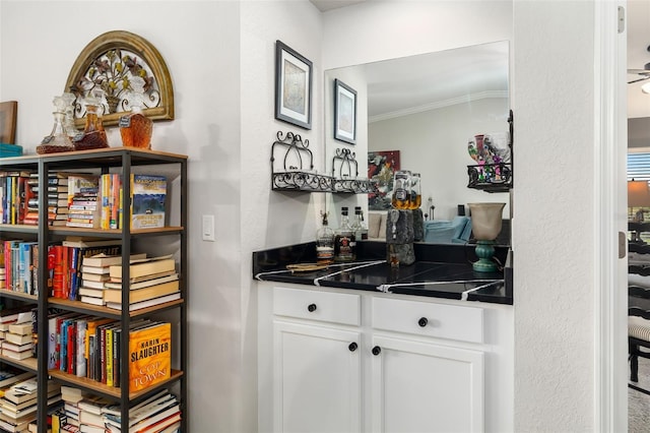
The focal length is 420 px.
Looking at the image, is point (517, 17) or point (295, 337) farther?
point (295, 337)

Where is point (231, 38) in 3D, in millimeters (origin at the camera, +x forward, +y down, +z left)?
(1858, -784, 413)

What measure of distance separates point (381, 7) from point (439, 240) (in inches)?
51.9

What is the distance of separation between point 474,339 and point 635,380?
1764 millimetres

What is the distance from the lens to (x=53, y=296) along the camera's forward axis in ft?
6.61

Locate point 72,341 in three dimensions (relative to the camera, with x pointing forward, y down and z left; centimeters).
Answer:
(194, 57, 116)

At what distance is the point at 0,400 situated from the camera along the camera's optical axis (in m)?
2.19

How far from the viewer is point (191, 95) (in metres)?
1.95

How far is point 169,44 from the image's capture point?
2.00 metres

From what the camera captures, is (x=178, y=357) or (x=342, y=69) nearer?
(x=178, y=357)

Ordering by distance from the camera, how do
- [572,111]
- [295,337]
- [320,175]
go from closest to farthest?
[572,111], [295,337], [320,175]

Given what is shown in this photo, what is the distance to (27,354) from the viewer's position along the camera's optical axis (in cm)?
215

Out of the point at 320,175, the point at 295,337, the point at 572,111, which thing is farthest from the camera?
the point at 320,175

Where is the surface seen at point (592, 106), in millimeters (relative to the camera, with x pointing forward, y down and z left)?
(1279, -334, -810)

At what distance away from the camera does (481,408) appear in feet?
4.92

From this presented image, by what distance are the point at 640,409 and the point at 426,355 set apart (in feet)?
5.44

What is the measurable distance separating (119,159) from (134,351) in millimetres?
857

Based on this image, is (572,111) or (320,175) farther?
(320,175)

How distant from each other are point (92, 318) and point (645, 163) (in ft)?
8.48

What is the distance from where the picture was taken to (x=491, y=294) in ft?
4.89

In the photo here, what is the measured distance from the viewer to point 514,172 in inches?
55.0

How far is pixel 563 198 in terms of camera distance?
4.33 feet

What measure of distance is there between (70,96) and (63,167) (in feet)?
1.28
